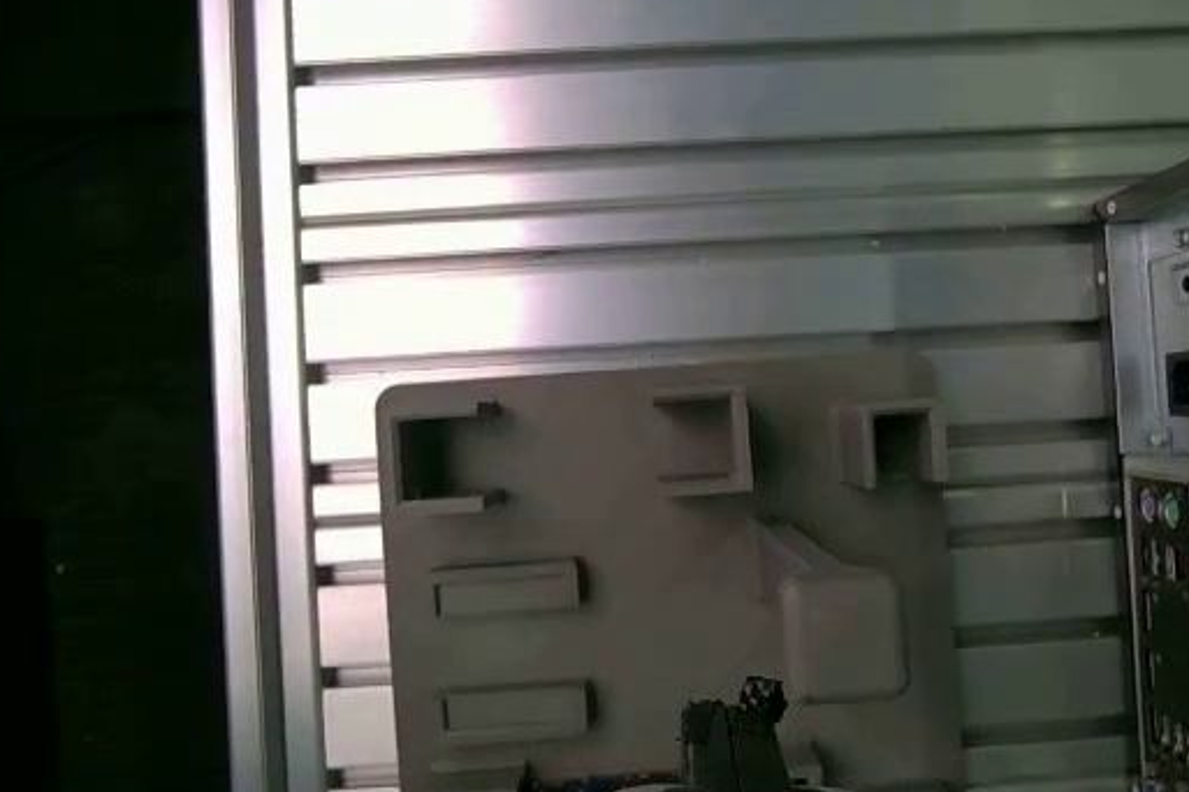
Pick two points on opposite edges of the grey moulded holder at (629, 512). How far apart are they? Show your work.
True size ≈ 21.9 cm
Edges: (387, 617), (950, 569)
Apparent size = √((950 - 387)² + (617 - 569)²) = 565 px
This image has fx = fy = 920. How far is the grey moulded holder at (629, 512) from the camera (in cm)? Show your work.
Distance = focal length · true size / apparent size = 920 · 21.9 / 565 = 35.7 cm
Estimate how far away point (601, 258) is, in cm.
36.8
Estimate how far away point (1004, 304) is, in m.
0.369
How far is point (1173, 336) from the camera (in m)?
0.342
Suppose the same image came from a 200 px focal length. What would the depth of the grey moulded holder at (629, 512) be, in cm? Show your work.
Distance = focal length · true size / apparent size = 200 · 21.9 / 565 = 7.8 cm
